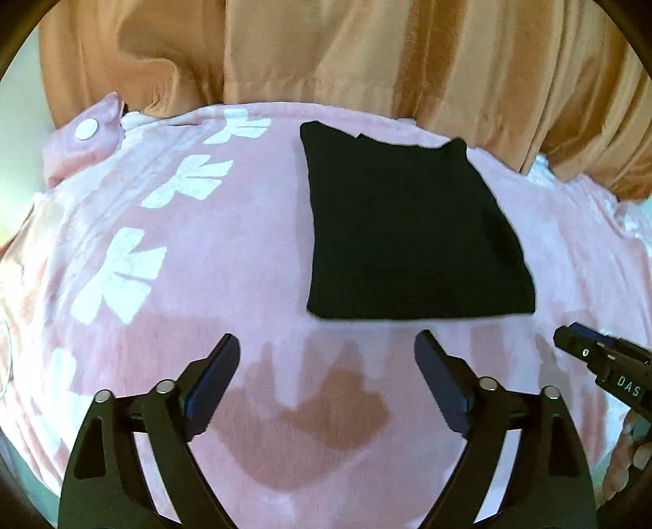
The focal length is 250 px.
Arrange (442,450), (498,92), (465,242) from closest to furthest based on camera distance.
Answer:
(442,450)
(465,242)
(498,92)

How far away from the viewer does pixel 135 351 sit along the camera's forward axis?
13.4 cm

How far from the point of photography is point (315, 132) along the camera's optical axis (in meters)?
0.303

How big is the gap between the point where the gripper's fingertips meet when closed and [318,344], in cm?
2.5

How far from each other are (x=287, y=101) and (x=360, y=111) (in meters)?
0.124

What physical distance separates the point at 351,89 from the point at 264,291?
356 millimetres

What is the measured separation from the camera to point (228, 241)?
7.91 inches

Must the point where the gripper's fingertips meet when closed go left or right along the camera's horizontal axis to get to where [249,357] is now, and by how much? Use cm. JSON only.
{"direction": "left", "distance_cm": 4.7}

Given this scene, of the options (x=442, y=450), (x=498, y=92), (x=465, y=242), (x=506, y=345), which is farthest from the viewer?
(x=498, y=92)

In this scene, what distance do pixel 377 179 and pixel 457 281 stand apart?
5.25 inches

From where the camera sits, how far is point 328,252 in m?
0.188

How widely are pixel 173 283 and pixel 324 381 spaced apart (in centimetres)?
13.5

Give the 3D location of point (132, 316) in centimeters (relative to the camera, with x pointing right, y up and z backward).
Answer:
(-15.0, -3.8, -14.9)

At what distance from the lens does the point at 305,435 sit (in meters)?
0.117

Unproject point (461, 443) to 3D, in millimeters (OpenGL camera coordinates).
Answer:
(84, -109, -111)

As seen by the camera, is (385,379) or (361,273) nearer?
(385,379)

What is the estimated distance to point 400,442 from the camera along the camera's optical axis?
11.5 cm

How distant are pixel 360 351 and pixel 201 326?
10.6 cm

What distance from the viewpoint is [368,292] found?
0.169 metres

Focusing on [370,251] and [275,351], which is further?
[370,251]

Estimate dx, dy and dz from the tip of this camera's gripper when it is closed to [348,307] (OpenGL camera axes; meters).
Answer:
(0.015, 0.009, -0.033)

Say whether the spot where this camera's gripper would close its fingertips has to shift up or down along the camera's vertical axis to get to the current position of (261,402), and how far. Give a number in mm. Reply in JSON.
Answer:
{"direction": "down", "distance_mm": 43}

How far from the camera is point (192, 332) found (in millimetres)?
149

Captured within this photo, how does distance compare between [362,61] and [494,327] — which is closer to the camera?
[494,327]

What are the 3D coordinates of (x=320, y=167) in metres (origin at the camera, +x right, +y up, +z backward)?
(-0.006, 0.107, -0.254)

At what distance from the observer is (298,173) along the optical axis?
269 millimetres

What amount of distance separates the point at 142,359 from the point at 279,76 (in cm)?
41.2
